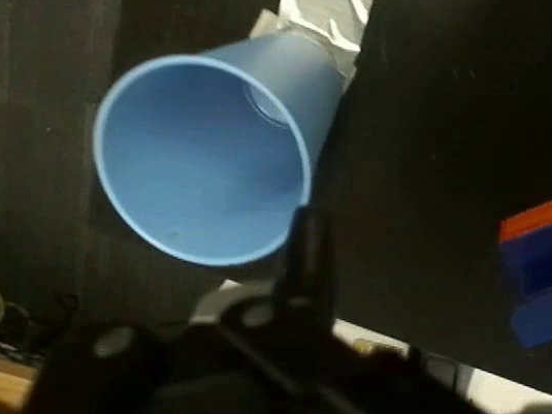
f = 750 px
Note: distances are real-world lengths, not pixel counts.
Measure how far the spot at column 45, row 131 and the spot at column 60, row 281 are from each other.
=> roughly 31.0 cm
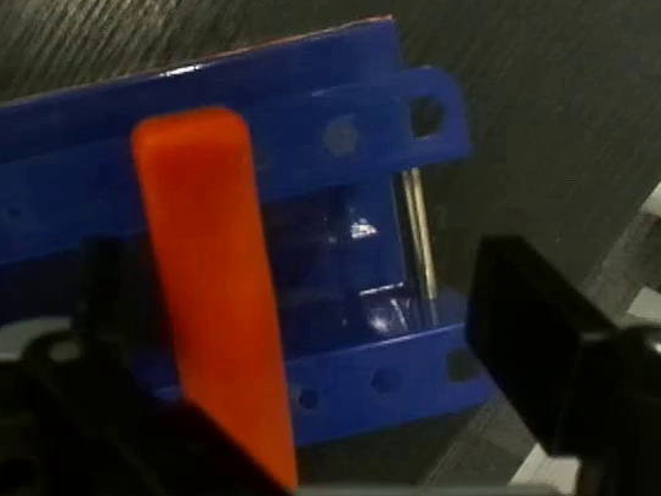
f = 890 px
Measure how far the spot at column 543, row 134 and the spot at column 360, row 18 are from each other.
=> roughly 7.3 cm
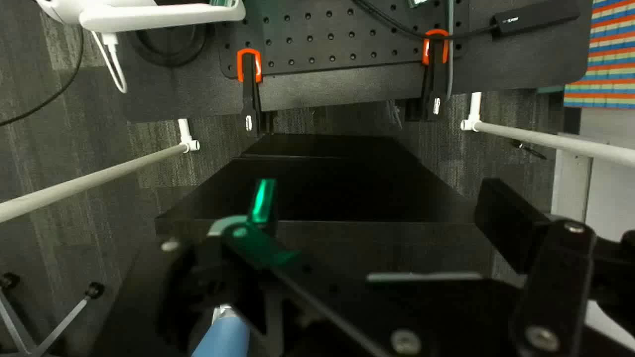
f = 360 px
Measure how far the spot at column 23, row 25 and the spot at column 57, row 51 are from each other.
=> roughly 16.0 cm
